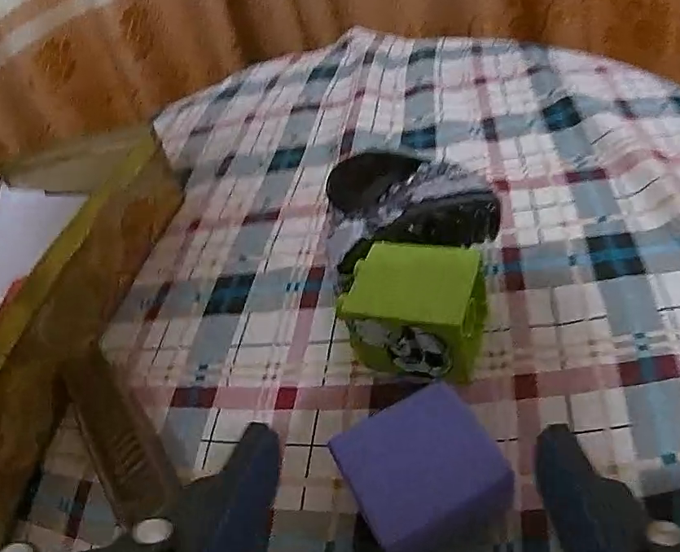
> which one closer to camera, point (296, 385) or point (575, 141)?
Point (296, 385).
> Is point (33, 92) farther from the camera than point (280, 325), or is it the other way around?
Point (33, 92).
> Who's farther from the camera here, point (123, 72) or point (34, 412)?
Point (123, 72).
